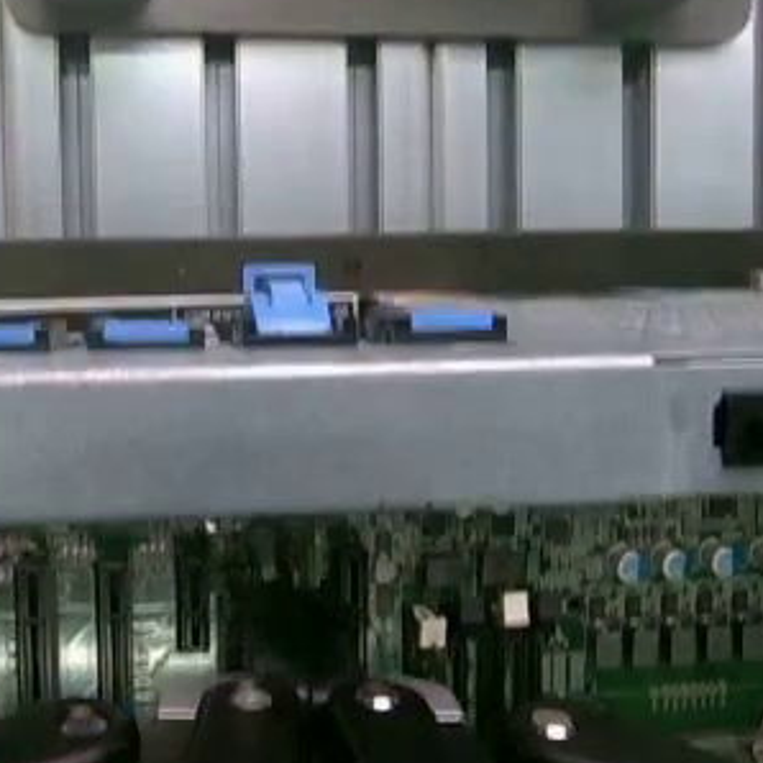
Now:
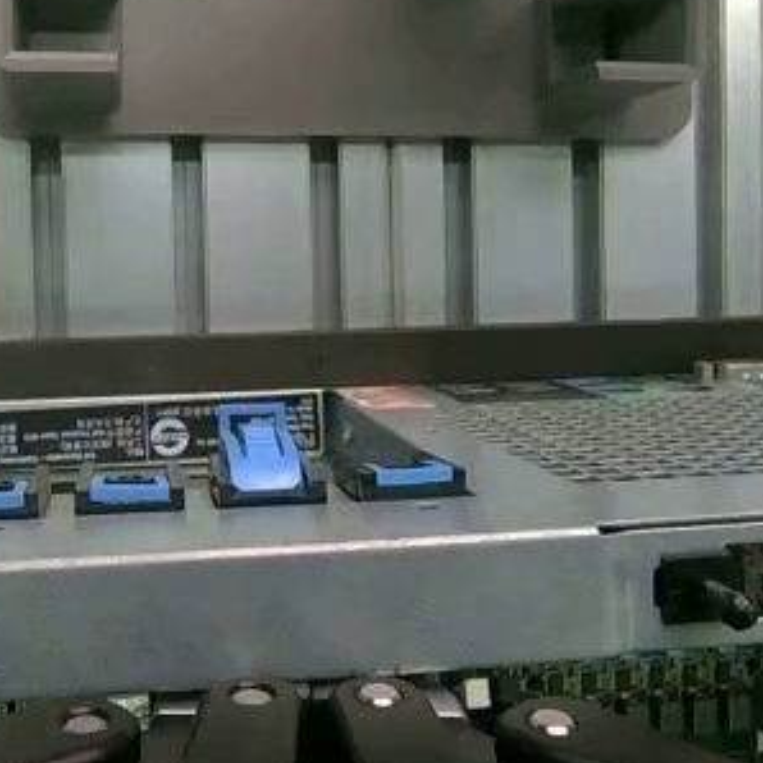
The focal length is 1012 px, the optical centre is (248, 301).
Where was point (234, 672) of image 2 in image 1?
[254, 499]
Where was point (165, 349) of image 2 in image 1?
[195, 250]
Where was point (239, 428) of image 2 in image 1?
[265, 285]
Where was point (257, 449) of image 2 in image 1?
[283, 300]
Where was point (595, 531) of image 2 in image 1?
[650, 361]
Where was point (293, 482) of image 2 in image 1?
[321, 327]
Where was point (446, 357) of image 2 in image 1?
[488, 262]
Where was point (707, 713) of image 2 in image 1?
[758, 639]
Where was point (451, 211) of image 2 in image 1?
[495, 116]
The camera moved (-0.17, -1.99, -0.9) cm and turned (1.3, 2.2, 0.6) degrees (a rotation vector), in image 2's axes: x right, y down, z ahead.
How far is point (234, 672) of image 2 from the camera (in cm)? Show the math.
In image 1: (254, 499)
Lens distortion: small
With the camera's turn undone = (254, 499) rotated by (-1.3, -2.2, -0.6) degrees = (217, 523)
Parallax in y = 523 - 672 = -149 px
Pixels from centre = 523 - 301 = 222 px
Depth = (focal length · move down - pixels from centre · move ahead) / parallax = (1012 · (-1.99) - 222 · (-0.9)) / (-149) = (-2013.88 - (-199.8)) / (-149) = -1814.08 / (-149) = 12.2 cm
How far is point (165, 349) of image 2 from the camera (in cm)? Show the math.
In image 1: (195, 250)
Lens distortion: small
With the camera's turn undone = (195, 250) rotated by (-1.3, -2.2, -0.6) degrees = (156, 274)
Parallax in y = 274 - 349 = -75 px
Pixels from centre = 274 - 301 = -27 px
Depth = (focal length · move down - pixels from centre · move ahead) / parallax = (1012 · (-1.99) - (-27) · (-0.9)) / (-75) = (-2013.88 - 24.3) / (-75) = -2038.18 / (-75) = 27.2 cm
